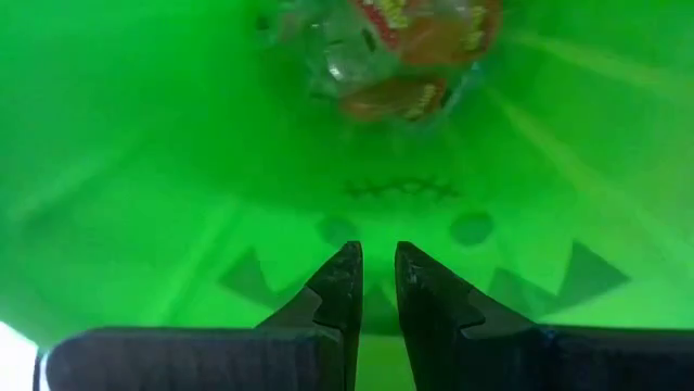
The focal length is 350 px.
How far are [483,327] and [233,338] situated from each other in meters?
0.043

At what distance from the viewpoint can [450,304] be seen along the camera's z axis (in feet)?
0.219

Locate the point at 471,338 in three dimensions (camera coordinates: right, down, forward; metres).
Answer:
(0.020, 0.023, 0.056)

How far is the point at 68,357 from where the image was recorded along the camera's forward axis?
0.034 metres

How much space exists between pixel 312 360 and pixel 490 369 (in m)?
0.030

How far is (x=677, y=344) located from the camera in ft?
0.116

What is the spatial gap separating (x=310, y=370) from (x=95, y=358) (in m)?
0.021

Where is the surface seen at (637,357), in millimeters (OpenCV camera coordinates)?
(29, 16, 35)

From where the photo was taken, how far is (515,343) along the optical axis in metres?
0.046

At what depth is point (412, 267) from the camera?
85 mm

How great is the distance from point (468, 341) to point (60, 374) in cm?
5.3

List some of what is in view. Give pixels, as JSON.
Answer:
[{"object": "clear-and-red candy", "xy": [400, 49]}, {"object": "green bucket", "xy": [164, 163]}]

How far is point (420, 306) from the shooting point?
0.079 metres

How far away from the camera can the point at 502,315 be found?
63 mm

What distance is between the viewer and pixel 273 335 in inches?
1.36
